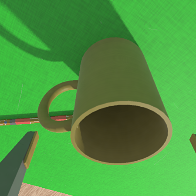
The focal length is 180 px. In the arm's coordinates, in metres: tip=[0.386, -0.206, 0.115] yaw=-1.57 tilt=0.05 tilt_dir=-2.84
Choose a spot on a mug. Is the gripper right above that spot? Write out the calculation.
Mug: pixel (114, 126)
Spot straight below the gripper: (108, 66)
Offset right in the image ≈ 0.006 m
Offset up in the image ≈ -0.040 m
Image right, in the arm's axes = (cos(yaw), sin(yaw)) = (cos(-1.57), sin(-1.57)) = (0.001, -1.000)
Image up, in the arm's axes = (-sin(yaw), cos(yaw)) = (1.000, 0.001)
Move = offset right * image right + offset up * image up = 0.006 * (0.001, -1.000) + (-0.040) * (1.000, 0.001) = (-0.040, -0.006) m
Goal = tip + move = (0.386, -0.206) + (-0.040, -0.006) = (0.346, -0.212) m
Length of the move = sqrt((-0.040)^2 + (-0.006)^2) = 0.040 m
Lined up (within 0.02 m)? 0.040 >= 0.02, so no
